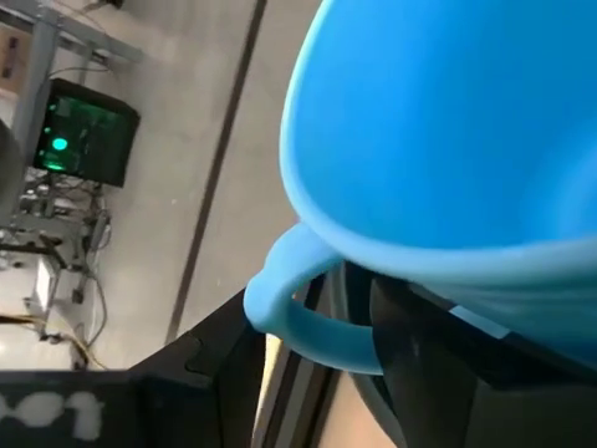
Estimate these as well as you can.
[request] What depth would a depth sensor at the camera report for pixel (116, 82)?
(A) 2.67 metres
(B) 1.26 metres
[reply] (A) 2.67 metres
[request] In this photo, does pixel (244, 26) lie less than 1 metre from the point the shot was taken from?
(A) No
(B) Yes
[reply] (A) No
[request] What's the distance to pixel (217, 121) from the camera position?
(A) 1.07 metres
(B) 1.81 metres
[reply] (B) 1.81 metres
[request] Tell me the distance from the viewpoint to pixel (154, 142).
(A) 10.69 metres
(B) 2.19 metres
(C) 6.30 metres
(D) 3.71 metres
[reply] (B) 2.19 metres
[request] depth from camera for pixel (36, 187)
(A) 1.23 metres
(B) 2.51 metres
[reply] (B) 2.51 metres
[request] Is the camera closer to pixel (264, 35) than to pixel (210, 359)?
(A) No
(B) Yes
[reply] (A) No
